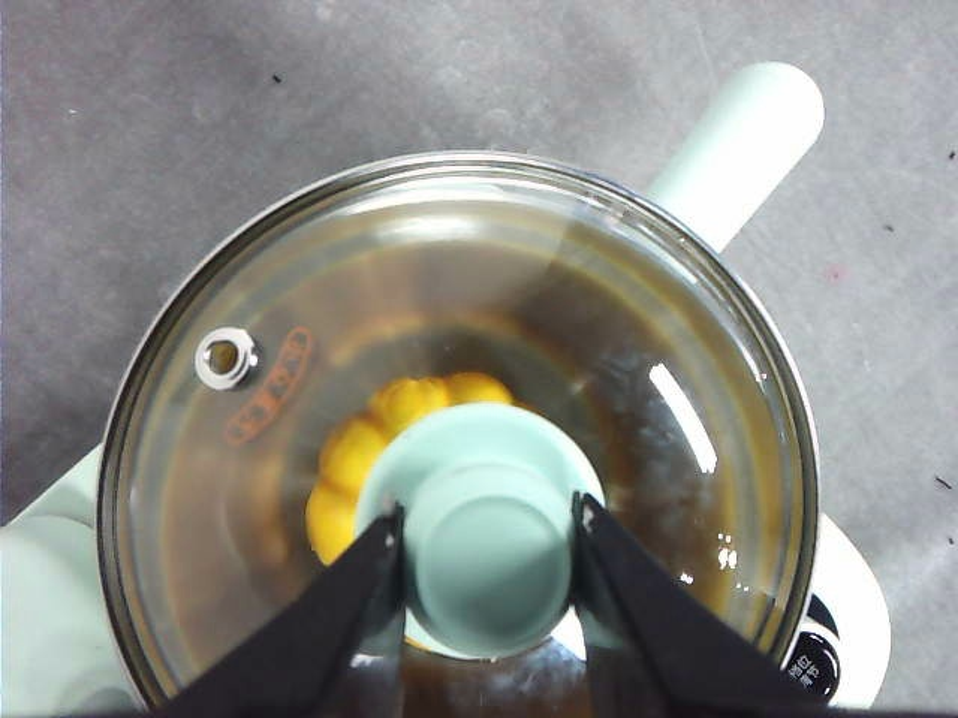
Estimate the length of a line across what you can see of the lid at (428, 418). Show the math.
True span ≈ 15.4 cm
Edges: (107, 440), (801, 393)
Span in pixels = √((801 − 107)² + (440 − 393)²) = 696 px
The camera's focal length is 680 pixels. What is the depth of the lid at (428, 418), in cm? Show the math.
Depth = focal length × true span ÷ span in pixels = 680 × 15.4 ÷ 696 = 15.0 cm
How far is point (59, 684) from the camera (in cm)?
19.0
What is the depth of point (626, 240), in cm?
15.9
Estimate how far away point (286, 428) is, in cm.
15.2
